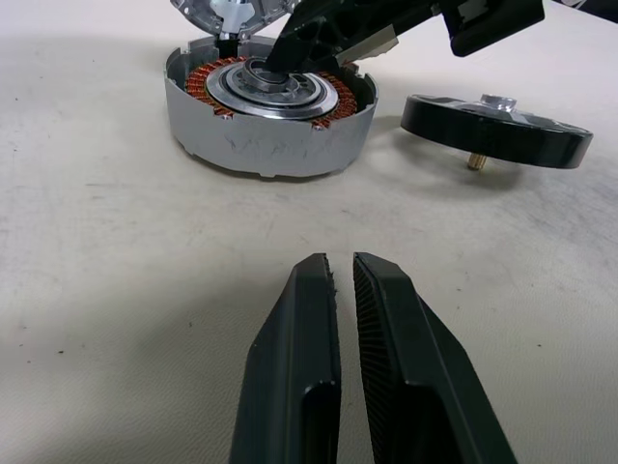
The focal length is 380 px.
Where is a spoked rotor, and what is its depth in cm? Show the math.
Position in the image: (494, 131)
Edges: (409, 132), (589, 132)
Apparent size = 589 - 409 = 180 px
Actual size: about 7.6 cm
Distance from the camera = focal length * actual size / apparent size = 380 * 7.6 / 180 = 16.0 cm
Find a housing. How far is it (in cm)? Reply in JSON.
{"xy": [271, 106], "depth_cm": 15.6}
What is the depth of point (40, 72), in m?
0.190
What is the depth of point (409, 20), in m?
0.137
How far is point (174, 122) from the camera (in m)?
0.155
